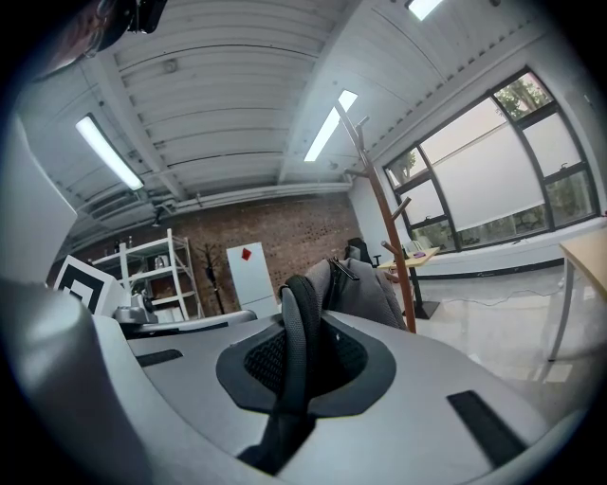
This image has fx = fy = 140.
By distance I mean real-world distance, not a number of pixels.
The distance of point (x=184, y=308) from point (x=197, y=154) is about 2.2 m.
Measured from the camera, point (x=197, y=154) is 1.6 m away.
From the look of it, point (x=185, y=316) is 1.5 m from the camera.
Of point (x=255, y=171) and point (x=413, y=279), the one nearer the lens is point (x=413, y=279).
